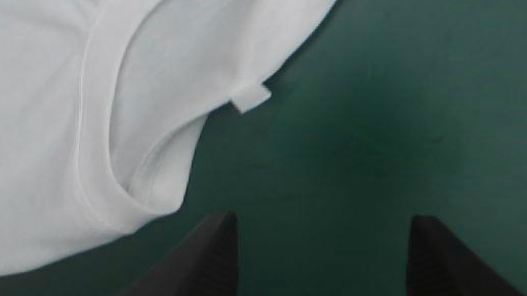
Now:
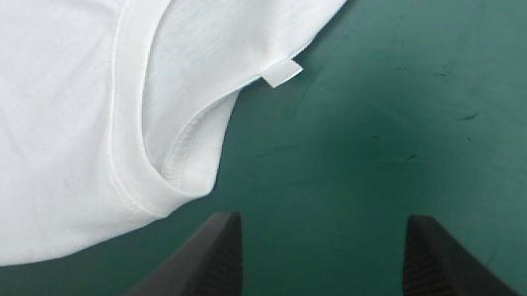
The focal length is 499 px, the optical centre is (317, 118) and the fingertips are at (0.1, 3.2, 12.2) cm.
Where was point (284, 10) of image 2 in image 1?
[254, 36]
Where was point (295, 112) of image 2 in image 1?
[266, 133]
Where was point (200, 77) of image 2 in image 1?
[169, 98]
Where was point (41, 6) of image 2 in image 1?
[8, 24]
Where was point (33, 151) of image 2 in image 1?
out of view
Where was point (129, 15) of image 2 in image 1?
[98, 36]
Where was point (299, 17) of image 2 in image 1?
[269, 44]
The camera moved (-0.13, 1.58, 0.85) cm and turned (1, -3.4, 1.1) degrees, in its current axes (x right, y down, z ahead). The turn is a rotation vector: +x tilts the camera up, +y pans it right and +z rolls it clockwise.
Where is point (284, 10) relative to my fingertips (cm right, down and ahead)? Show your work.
In image 1: (254, 36)
Lens distortion: small
Corrected for the turn = (254, 36) rotated by (-1, 3.4, -1.1) degrees = (283, 46)
Disparity in y = 46 − 10 = 36 px
Pixels from centre = 46 − 118 = -72 px
Depth = (focal length × move down − pixels from centre × move ahead) ÷ disparity = (499 × 1.58 − (-72) × 0.85) ÷ 36 = (788.42 − (-61.2)) ÷ 36 = 849.62 ÷ 36 = 23.6 cm
Right of the camera = (x − centre x) × depth ÷ focal length = (284 − 317) × 23.6 ÷ 499 = -1.6 cm
Down from the camera = (y − centre y) × depth ÷ focal length = (10 − 118) × 23.6 ÷ 499 = -5.1 cm
From the fingertips = (right, down, depth) − fingertips = (-1.6, -5.1, 23.6) − (0.1, 3.2, 12.2) = (-1.7, -8.3, 11.4) cm
If I closed now, would that point be between the fingertips? no
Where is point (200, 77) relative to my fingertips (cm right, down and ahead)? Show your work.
In image 1: (169, 98)
Lens distortion: small
Corrected for the turn = (169, 98) rotated by (-1, 3.4, -1.1) degrees = (200, 109)
Disparity in y = 109 − 77 = 32 px
Pixels from centre = 109 − 118 = -9 px
Depth = (focal length × move down − pixels from centre × move ahead) ÷ disparity = (499 × 1.58 − (-9) × 0.85) ÷ 32 = (788.42 − (-7.65)) ÷ 32 = 796.07 ÷ 32 = 24.9 cm
Right of the camera = (x − centre x) × depth ÷ focal length = (200 − 317) × 24.9 ÷ 499 = -5.8 cm
Down from the camera = (y − centre y) × depth ÷ focal length = (77 − 118) × 24.9 ÷ 499 = -2.0 cm
From the fingertips = (right, down, depth) − fingertips = (-5.8, -2.0, 24.9) − (0.1, 3.2, 12.2) = (-5.9, -5.2, 12.7) cm
If I closed now, would that point be between the fingertips? no
